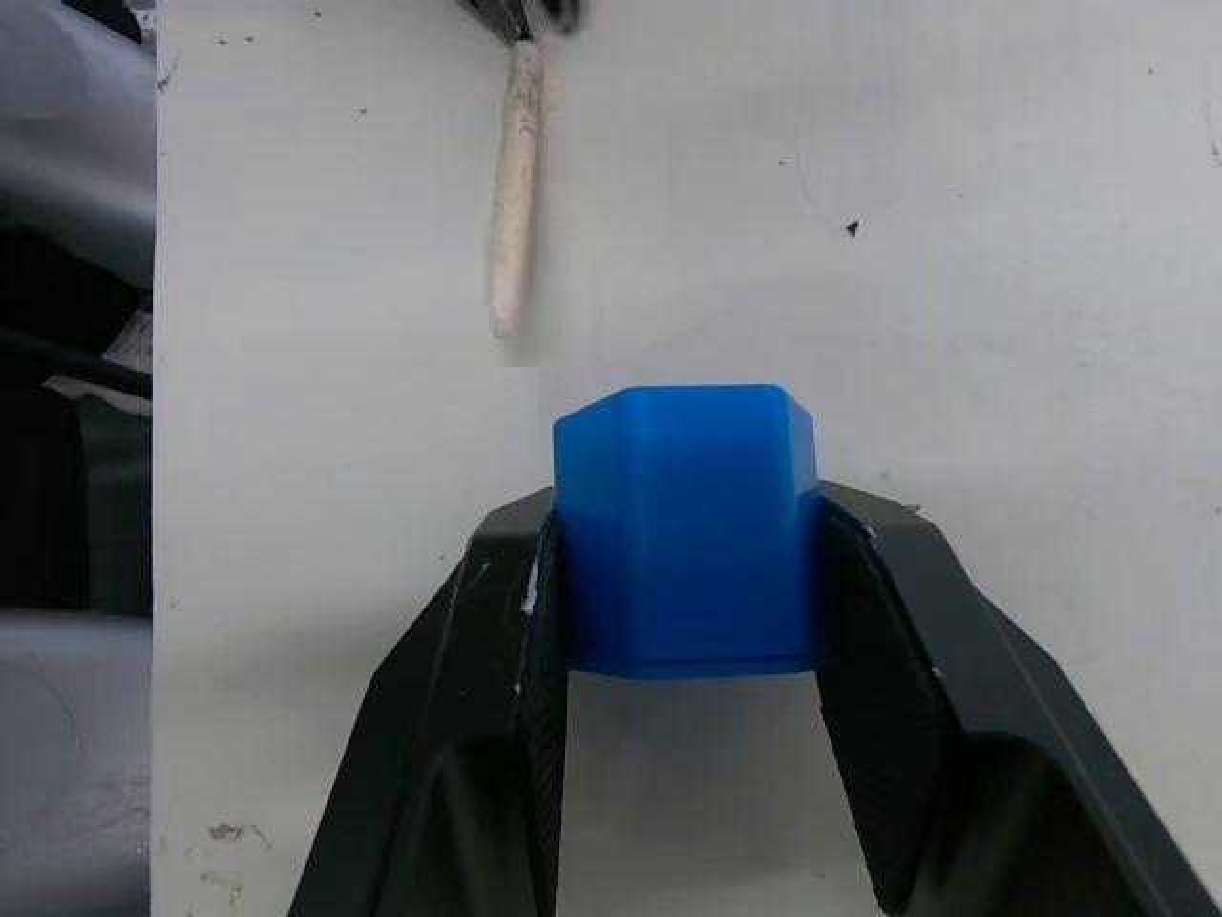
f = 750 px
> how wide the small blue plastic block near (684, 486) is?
2.8 cm
